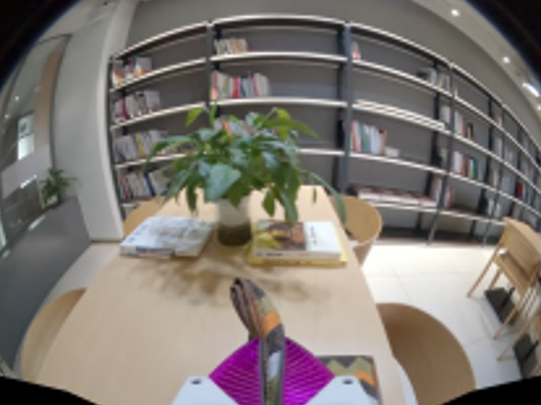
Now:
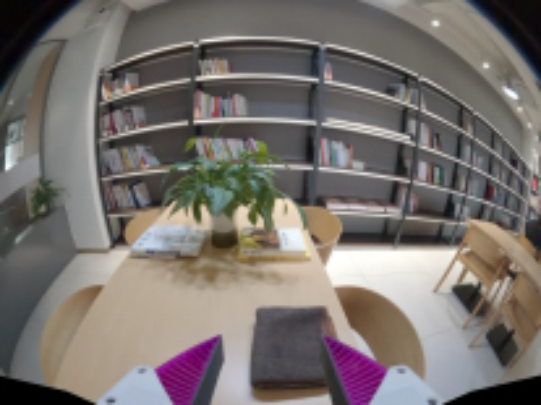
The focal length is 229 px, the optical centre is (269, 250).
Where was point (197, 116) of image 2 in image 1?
[214, 97]
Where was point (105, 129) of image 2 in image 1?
[117, 115]
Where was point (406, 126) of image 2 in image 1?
[439, 113]
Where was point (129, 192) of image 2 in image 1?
[144, 179]
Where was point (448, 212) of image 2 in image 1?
[481, 209]
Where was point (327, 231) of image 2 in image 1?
[364, 225]
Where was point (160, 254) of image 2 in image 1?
[153, 253]
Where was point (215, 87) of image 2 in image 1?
[233, 67]
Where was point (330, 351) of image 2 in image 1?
out of view
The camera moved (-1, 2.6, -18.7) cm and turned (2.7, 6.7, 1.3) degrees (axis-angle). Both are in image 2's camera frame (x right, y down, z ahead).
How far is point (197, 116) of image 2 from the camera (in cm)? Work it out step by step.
In image 1: (214, 97)
Lens distortion: too large to triangulate
Depth by eye ≈ 165.9 cm
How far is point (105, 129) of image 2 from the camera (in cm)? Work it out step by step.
In image 1: (117, 115)
Lens distortion: too large to triangulate
Depth by eye ≈ 158.5 cm
